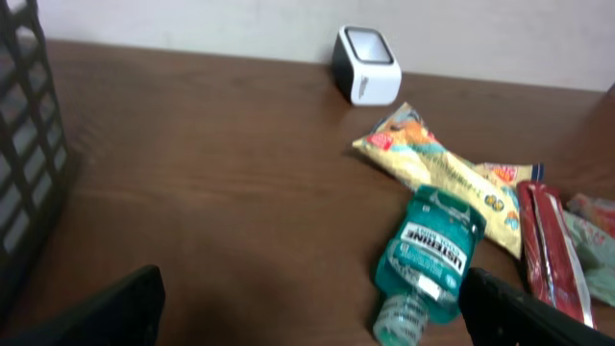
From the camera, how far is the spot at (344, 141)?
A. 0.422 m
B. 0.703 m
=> A
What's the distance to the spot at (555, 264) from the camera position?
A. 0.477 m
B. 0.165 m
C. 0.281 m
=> C
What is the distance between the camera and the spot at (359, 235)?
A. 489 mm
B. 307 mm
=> B
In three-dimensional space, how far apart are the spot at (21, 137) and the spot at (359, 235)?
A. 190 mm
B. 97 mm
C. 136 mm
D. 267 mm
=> D
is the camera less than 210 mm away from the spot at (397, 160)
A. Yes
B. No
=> B
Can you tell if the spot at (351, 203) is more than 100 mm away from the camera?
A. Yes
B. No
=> A
